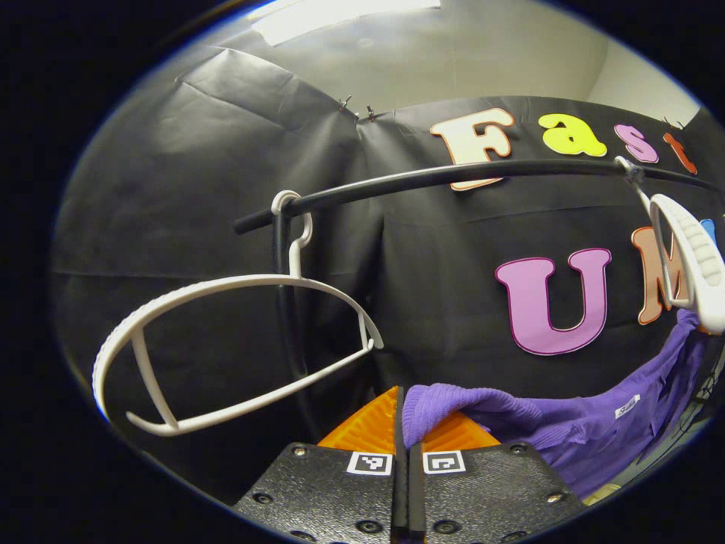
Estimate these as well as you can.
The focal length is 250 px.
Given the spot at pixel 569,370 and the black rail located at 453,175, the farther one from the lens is the spot at pixel 569,370.
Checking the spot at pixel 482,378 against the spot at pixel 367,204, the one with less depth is the spot at pixel 482,378.
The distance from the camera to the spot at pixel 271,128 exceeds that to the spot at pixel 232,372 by 0.131m.
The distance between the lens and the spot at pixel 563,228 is 0.416m.
